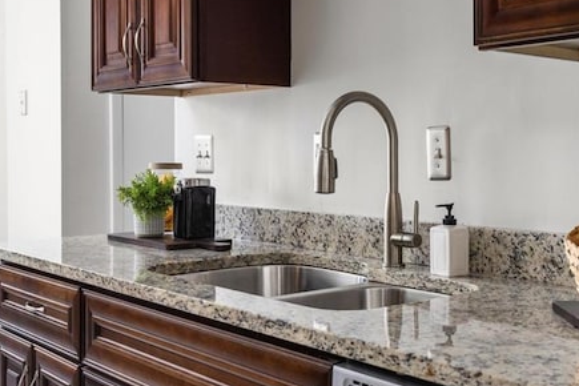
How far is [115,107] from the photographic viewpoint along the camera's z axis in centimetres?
383

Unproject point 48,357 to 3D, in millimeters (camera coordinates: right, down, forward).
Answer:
(-659, 450, 2227)

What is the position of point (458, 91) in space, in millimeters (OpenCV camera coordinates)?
(421, -254, 1933)

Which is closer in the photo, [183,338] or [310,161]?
[183,338]

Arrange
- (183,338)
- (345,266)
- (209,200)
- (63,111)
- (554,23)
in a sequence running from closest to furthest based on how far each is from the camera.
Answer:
(554,23) → (183,338) → (345,266) → (209,200) → (63,111)

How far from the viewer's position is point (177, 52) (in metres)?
2.30

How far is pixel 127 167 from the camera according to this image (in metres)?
3.87

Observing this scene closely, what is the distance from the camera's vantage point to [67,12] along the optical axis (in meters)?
3.71

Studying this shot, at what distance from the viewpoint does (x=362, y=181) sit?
222 centimetres

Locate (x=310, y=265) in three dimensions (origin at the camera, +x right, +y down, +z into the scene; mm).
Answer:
(60, 202, 2203)

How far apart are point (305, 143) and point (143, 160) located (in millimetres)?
1675

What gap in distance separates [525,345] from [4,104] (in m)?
3.66

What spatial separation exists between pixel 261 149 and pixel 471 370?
5.30 feet

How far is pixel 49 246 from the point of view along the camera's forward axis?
7.99ft

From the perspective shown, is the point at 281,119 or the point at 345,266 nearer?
the point at 345,266

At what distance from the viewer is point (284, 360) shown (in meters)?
1.39

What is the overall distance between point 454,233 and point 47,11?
2.70 m

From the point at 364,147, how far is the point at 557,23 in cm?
94

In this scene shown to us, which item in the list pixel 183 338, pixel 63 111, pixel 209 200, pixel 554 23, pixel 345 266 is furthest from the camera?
pixel 63 111

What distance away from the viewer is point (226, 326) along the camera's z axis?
1.56 metres

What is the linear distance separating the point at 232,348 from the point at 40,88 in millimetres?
2733

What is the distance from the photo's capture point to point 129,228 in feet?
12.6

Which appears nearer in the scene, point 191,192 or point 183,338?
point 183,338
